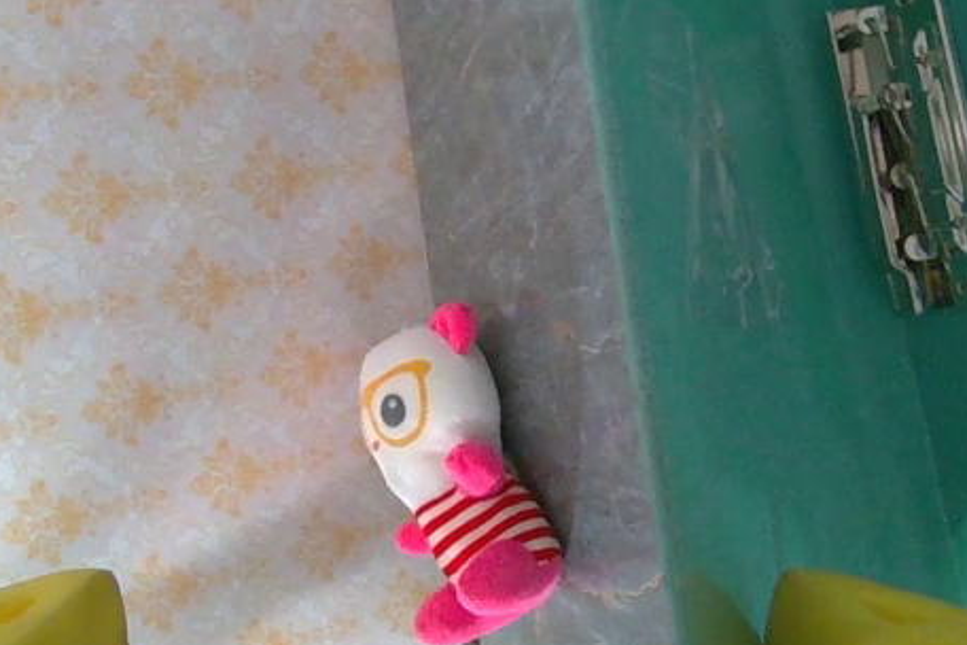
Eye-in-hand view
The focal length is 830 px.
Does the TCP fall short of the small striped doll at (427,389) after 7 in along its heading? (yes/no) yes
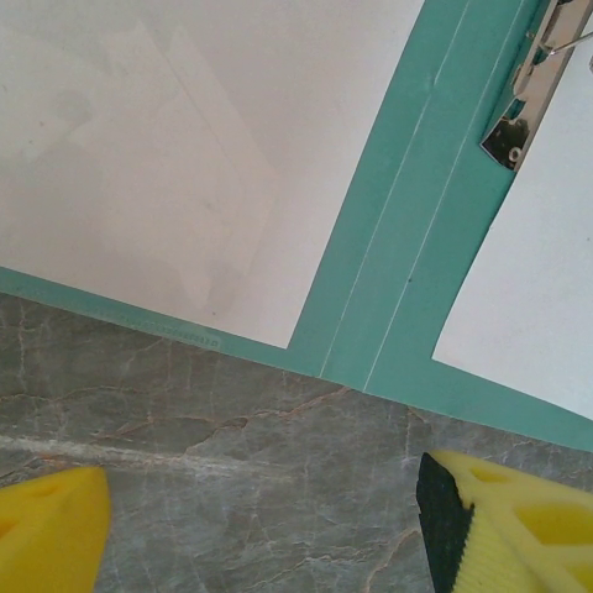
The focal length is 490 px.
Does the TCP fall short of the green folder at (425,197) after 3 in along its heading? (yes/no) yes
